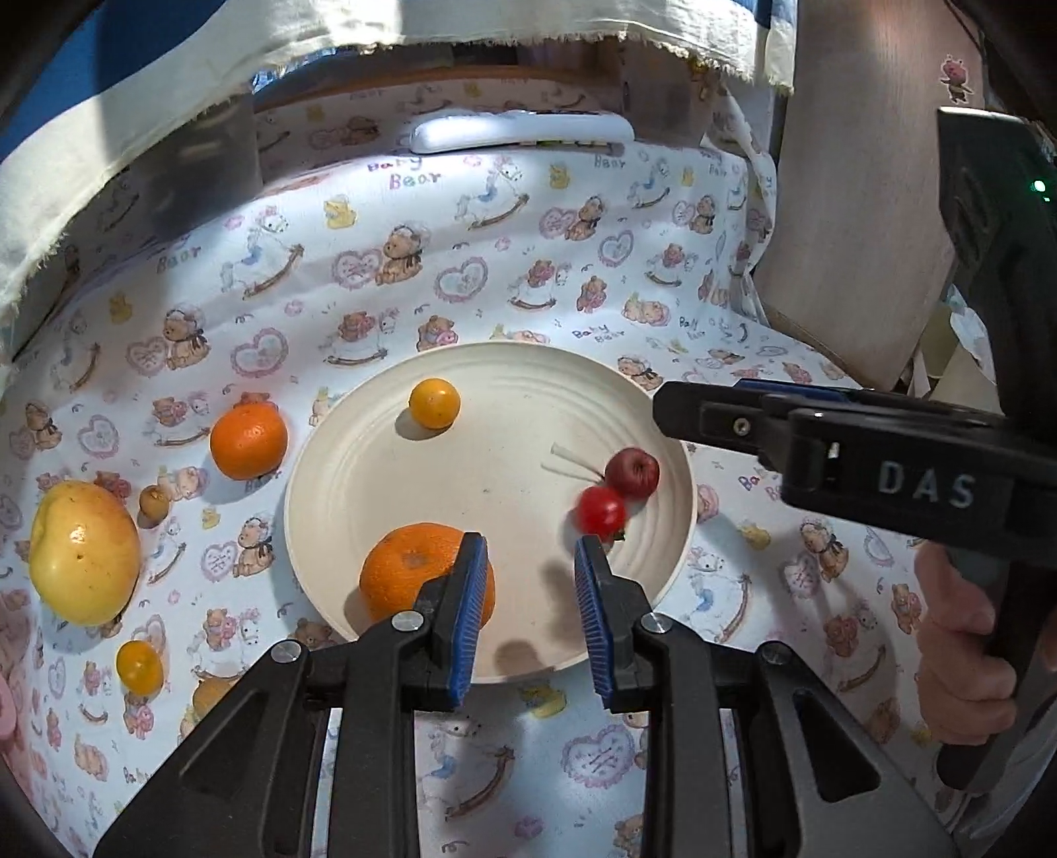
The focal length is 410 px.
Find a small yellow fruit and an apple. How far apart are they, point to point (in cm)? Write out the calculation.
Small yellow fruit: pixel (435, 403), depth ≈ 21.4 cm
Apple: pixel (633, 472), depth ≈ 18.2 cm
Offset in the image plane ≈ 10.4 cm
Depth offset = 21.4 − 18.2 = 3.2 cm
Total distance = √(offset in the image plane² + depth offset²) = √(10.4² + 3.2²) = 10.9 cm
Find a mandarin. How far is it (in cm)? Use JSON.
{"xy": [413, 555], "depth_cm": 13.2}
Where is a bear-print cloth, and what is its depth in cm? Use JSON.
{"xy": [364, 263], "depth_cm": 19.2}
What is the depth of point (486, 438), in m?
0.22
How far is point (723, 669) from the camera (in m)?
0.07
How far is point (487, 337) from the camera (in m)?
0.29
